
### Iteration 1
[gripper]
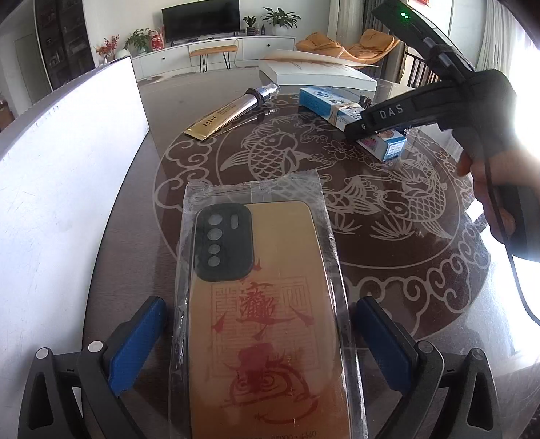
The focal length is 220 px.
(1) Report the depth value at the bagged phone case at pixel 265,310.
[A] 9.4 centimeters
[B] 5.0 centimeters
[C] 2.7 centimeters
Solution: A
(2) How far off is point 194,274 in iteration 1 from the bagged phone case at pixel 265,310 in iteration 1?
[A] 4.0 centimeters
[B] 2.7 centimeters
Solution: A

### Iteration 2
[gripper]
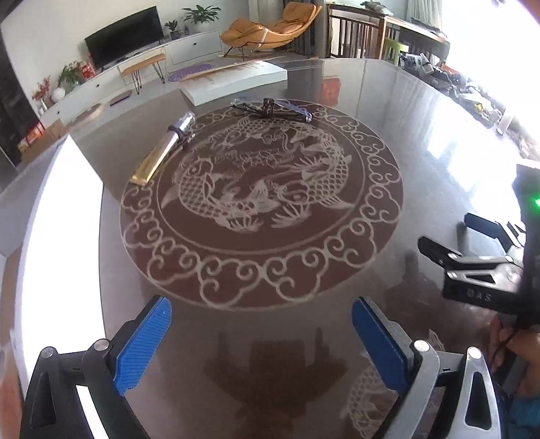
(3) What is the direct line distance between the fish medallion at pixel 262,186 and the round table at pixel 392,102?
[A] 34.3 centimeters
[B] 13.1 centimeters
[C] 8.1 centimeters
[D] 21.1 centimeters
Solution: A

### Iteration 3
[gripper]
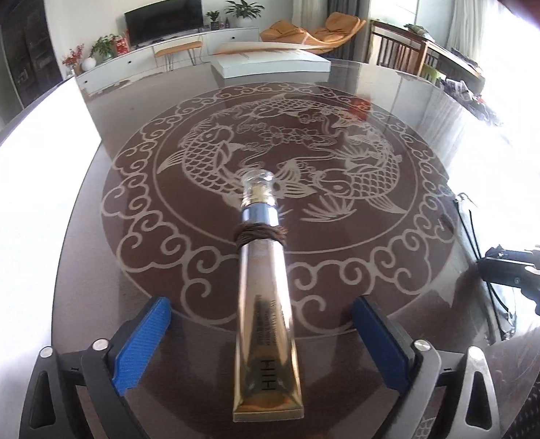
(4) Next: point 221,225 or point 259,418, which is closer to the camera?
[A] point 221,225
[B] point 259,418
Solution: B
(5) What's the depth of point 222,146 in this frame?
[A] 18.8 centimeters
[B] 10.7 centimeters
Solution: A
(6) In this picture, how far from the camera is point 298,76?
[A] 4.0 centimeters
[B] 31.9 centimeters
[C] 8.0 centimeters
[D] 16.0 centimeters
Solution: B
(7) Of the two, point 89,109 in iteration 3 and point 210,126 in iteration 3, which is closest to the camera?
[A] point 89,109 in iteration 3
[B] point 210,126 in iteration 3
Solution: B
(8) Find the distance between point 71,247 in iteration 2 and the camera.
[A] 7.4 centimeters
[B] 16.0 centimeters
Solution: B
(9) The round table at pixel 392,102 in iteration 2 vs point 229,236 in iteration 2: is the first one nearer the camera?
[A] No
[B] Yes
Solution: A
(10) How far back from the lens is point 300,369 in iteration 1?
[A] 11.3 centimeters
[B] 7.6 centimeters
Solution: B
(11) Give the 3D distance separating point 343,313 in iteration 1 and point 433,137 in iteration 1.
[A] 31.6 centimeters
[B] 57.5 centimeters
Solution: A
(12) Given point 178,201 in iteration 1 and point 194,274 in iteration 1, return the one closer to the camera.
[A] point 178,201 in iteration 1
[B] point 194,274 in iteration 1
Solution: B
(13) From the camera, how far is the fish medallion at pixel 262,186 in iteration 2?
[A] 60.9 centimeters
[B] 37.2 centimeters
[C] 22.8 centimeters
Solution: C
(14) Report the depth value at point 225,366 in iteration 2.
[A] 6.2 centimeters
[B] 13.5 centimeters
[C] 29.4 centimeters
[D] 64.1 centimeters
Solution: B
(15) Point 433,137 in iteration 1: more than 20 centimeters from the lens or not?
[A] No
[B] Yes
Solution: B
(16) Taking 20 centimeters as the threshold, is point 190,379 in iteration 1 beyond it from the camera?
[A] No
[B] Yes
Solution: A
